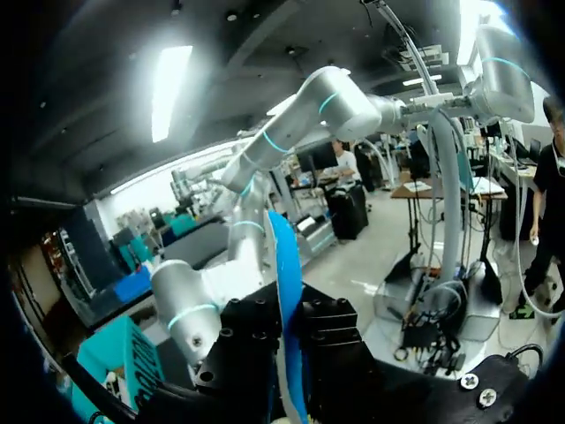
Prompt: Report the point-to-point distance between the spot at pixel (406, 209) and the spot at pixel (320, 234). Use feet. A rough figure will do. Answer in a sentence.
Response: My estimate is 4 feet.

Prompt: What depth does the camera see the spot at pixel (320, 234) at? Use feet. A rough figure will do. Tell me briefly.
Response: Looks like 7 feet.

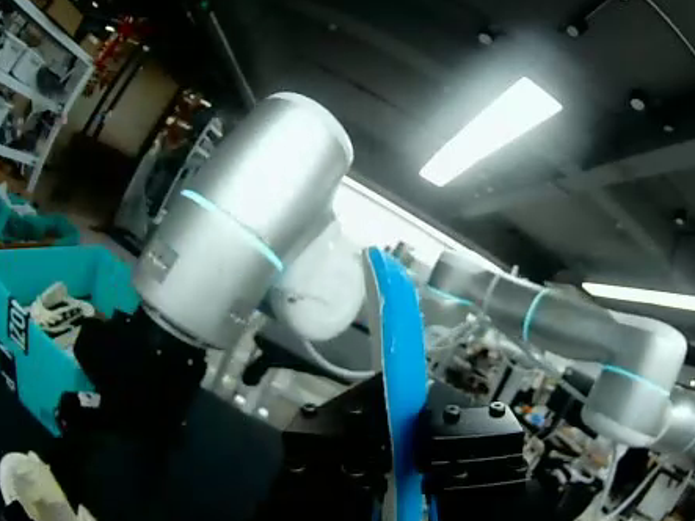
Prompt: Report the point-to-point distance between the spot at pixel (581, 223) and the spot at pixel (405, 16). Use feet. A rough figure will do. Answer in a sentence.
Response: My estimate is 9 feet.

Prompt: What depth does the camera see the spot at pixel (405, 16) at? Use feet. A rough figure will do. Tell me briefly.
Response: Looks like 7 feet.

